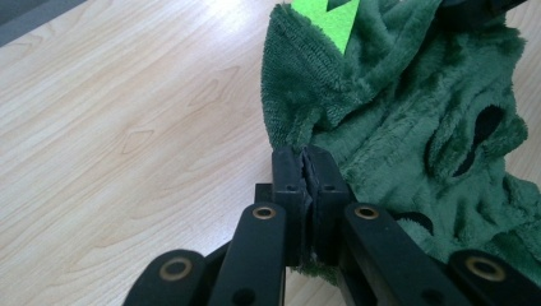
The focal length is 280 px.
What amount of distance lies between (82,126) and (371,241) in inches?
10.31

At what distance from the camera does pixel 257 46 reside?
27.6 cm

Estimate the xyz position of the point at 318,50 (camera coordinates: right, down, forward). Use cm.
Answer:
(1.8, -3.9, 10.5)

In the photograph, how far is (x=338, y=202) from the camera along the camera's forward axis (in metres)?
0.076

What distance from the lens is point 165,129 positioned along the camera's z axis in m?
0.238

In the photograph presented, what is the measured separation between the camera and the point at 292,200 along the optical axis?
0.077 meters

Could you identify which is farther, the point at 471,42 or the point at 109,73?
the point at 109,73

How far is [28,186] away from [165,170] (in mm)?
108

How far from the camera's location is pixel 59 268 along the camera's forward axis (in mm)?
194

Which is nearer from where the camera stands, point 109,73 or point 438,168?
point 438,168

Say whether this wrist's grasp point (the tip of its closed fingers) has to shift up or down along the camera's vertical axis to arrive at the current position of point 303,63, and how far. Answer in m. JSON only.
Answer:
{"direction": "up", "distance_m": 0.043}

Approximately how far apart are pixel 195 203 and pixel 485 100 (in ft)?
0.623

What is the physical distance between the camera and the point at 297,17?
4.26 inches

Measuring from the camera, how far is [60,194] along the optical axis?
0.215 metres

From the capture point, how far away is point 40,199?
21.4 centimetres

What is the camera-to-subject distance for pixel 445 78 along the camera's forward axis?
0.132m

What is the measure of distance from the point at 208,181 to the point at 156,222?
48mm

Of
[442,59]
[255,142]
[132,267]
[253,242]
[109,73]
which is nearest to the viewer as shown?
[253,242]

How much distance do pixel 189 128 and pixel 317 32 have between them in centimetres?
16.2

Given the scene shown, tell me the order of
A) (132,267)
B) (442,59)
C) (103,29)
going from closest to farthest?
(442,59) → (132,267) → (103,29)

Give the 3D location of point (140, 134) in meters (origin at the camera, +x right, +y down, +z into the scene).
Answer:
(-0.111, -0.016, 0.236)

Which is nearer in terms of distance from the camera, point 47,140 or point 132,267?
point 132,267

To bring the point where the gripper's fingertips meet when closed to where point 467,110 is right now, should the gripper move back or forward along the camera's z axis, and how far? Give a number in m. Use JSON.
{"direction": "forward", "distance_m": 0.021}

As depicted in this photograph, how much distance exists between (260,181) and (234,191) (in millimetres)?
22

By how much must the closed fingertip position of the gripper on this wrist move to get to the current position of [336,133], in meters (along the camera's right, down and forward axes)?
(0.018, -0.016, 0.002)

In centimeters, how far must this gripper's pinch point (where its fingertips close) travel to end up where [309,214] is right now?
3.1

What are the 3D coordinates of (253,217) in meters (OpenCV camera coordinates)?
(-0.004, 0.016, 0.069)
